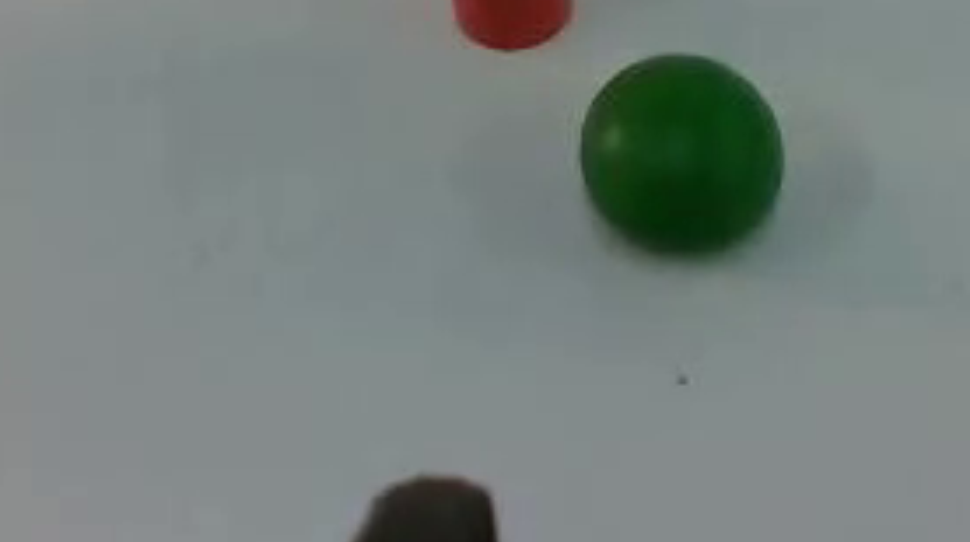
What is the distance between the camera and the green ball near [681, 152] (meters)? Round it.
Depth: 0.44 meters.
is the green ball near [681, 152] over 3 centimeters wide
Yes.
